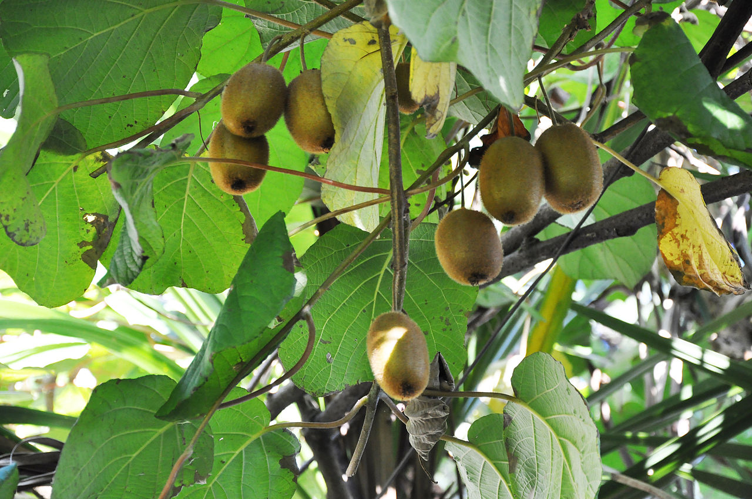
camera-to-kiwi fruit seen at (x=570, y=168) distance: 582 mm
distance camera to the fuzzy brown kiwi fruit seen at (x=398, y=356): 553 mm
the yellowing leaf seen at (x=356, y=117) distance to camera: 627 mm
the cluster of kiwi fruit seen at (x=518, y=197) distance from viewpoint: 568 mm
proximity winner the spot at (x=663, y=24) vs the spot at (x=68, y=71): The spot at (x=663, y=24)
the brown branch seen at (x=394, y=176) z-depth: 568 mm
